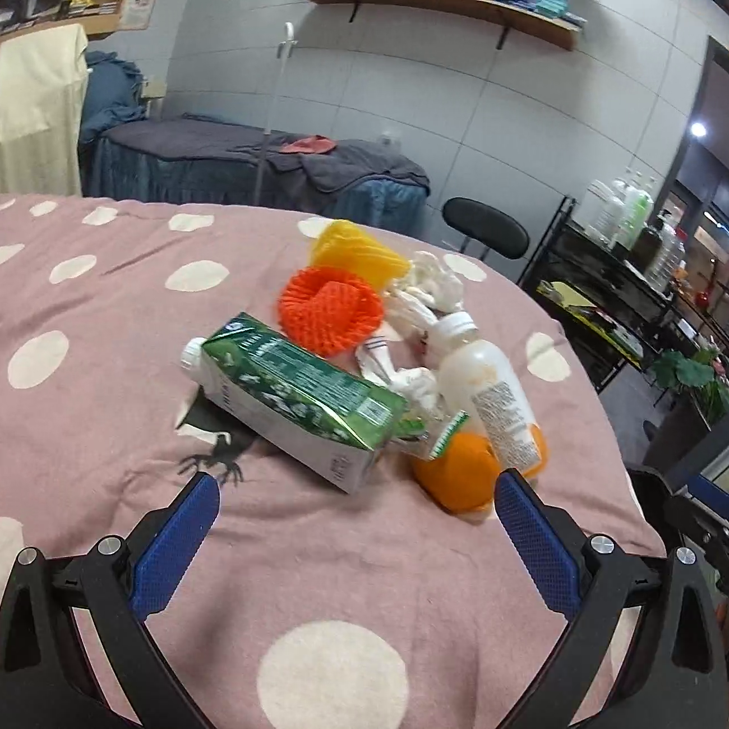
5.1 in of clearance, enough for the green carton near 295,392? yes
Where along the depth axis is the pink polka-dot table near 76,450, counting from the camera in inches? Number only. 6.4
